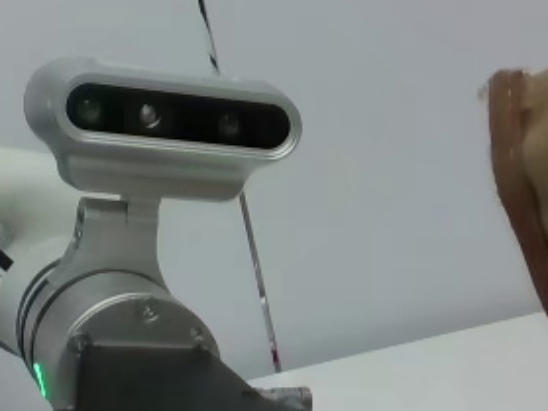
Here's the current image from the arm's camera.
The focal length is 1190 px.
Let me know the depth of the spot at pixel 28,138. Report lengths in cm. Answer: 82.0 cm
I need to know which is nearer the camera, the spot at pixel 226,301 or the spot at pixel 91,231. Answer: the spot at pixel 91,231
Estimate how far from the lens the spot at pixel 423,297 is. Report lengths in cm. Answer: 87.3 cm
